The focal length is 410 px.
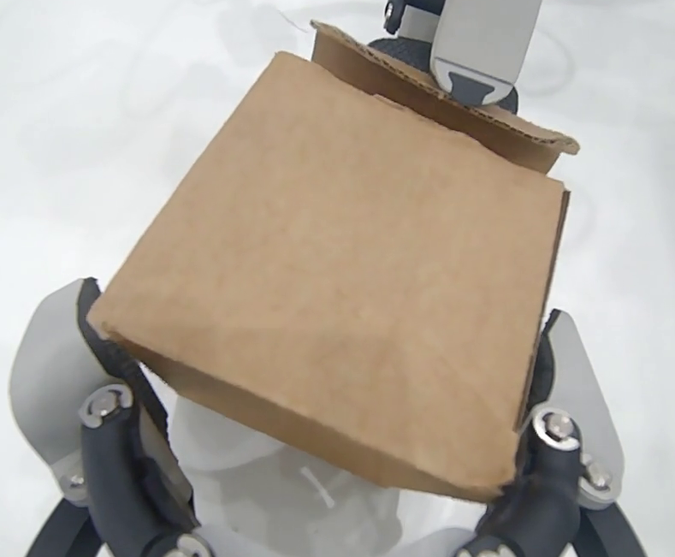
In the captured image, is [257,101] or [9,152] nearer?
[257,101]

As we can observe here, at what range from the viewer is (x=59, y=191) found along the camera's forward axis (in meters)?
0.166

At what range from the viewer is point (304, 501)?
0.440 feet

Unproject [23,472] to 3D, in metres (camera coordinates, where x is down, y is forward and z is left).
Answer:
(0.062, 0.123, 0.101)

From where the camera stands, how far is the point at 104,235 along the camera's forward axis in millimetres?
161

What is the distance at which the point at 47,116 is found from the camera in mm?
179

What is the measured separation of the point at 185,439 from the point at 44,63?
0.617ft

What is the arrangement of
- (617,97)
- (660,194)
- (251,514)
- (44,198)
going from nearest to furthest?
(251,514), (44,198), (660,194), (617,97)

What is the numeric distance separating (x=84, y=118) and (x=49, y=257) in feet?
0.228

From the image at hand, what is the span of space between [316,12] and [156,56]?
95 mm

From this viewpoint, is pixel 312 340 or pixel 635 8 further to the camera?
pixel 635 8

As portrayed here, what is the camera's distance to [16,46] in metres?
0.192

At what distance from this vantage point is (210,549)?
58mm

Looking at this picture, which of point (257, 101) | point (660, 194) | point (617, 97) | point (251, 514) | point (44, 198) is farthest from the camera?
point (617, 97)

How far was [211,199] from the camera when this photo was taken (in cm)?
8.5

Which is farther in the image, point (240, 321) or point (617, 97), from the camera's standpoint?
point (617, 97)

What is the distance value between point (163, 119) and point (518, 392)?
185mm

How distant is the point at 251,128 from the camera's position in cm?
9.5

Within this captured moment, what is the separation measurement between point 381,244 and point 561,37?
0.922 feet

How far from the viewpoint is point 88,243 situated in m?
0.159

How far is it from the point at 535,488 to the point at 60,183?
0.194 meters

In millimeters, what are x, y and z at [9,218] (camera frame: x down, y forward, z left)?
(-24, 157, 129)

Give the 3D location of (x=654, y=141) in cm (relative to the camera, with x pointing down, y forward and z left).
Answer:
(-8.5, 24.7, -19.6)
